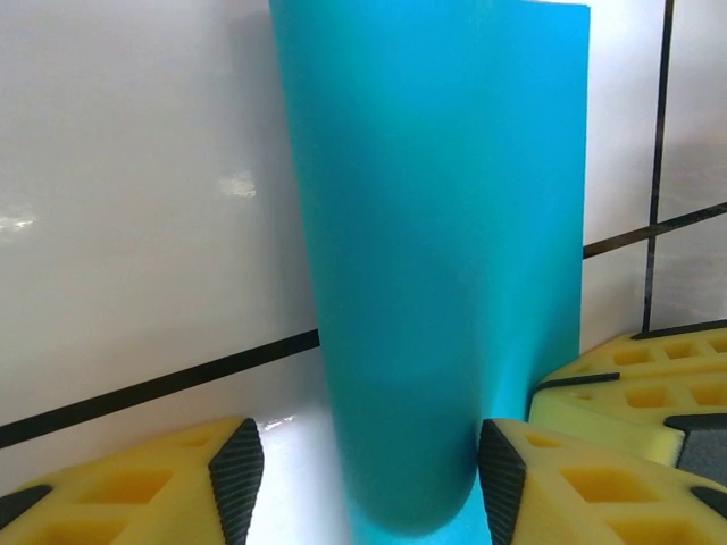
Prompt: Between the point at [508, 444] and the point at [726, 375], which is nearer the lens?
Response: The point at [508, 444]

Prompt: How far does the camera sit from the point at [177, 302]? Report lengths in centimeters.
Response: 8.2 centimeters

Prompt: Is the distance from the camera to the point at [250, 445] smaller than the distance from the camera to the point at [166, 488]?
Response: No

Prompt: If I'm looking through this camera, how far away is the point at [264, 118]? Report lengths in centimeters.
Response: 8.1 centimeters

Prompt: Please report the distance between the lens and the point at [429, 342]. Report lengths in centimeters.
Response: 8.5 centimeters

